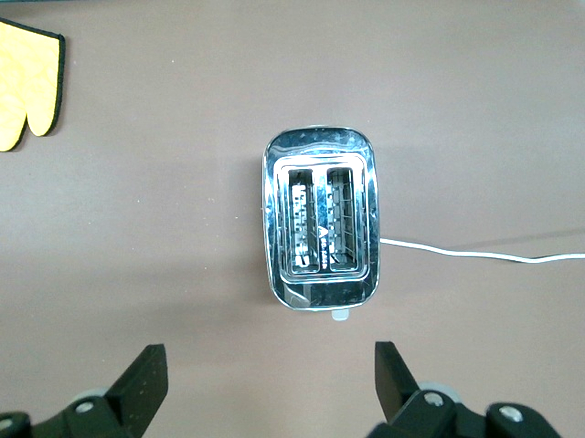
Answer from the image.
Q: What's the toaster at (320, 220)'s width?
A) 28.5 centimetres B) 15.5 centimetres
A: B)
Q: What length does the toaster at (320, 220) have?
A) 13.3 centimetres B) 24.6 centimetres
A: B)
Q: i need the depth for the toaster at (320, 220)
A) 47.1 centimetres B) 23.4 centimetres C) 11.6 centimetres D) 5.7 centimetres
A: A)
